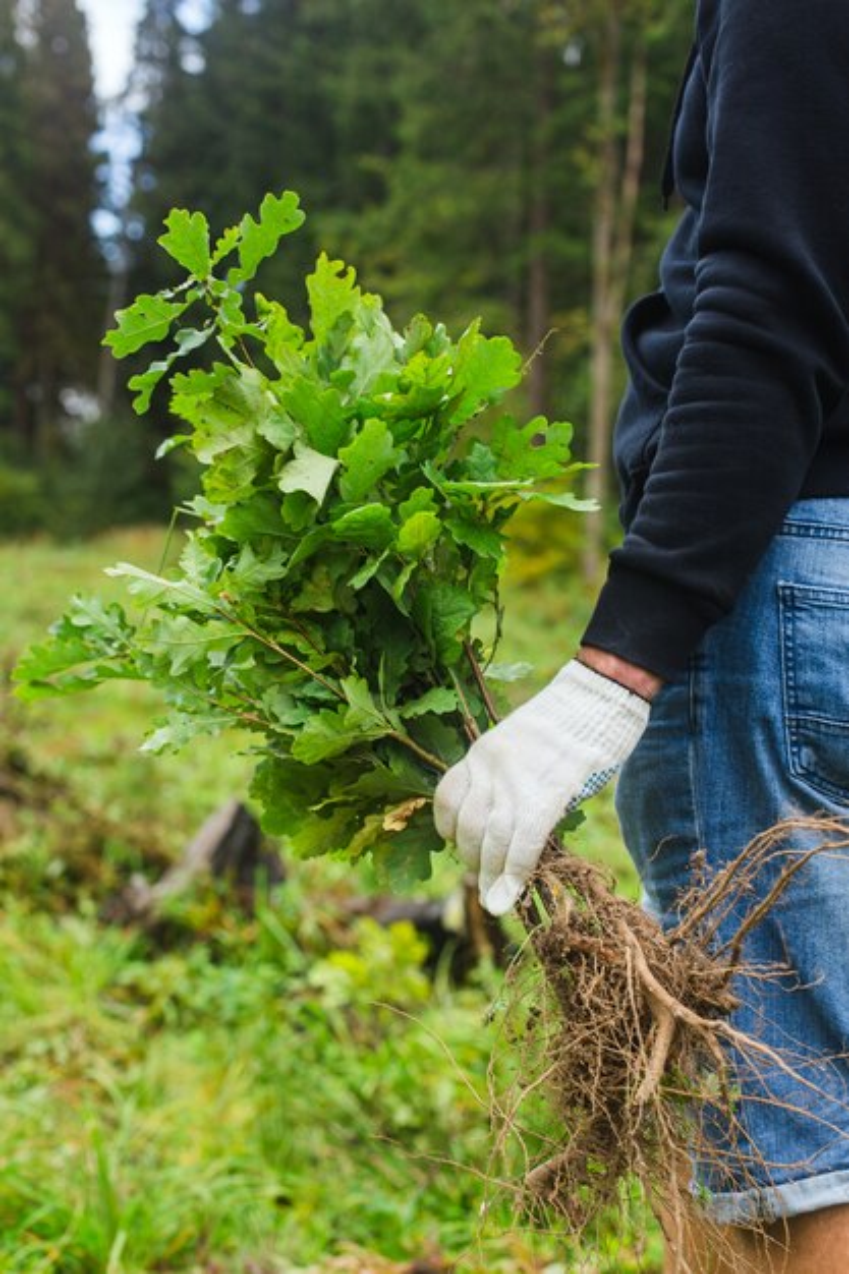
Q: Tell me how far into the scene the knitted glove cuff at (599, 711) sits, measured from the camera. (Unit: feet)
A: 3.8 ft
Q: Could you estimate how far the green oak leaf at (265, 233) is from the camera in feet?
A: 4.1 ft
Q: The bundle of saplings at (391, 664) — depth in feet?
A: 4.2 ft
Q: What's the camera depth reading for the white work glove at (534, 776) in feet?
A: 3.9 ft
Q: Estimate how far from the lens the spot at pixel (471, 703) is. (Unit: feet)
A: 4.3 ft
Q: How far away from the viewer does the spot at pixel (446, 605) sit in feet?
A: 4.2 ft
